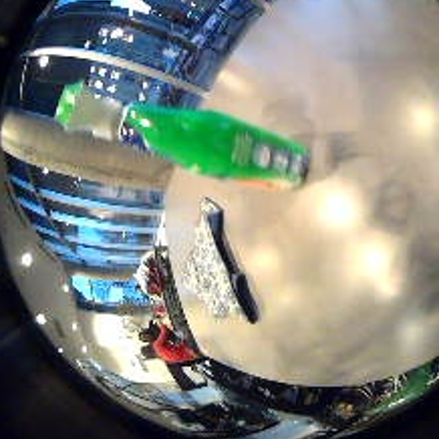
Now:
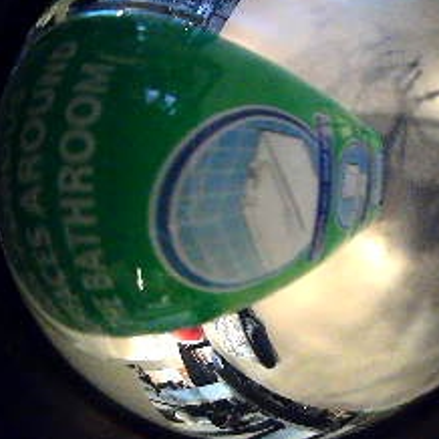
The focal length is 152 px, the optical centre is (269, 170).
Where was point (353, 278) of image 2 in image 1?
[288, 206]
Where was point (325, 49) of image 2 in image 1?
[276, 102]
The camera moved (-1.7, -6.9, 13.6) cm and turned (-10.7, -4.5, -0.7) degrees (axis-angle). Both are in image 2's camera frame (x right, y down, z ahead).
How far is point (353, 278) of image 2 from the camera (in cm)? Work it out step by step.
Same point in image 1: (288, 206)
Lens distortion: too large to triangulate
Estimated depth ~ 8.8 cm
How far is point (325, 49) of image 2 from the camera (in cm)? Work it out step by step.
Same point in image 1: (276, 102)
Lens distortion: too large to triangulate
Estimated depth ~ 11.6 cm
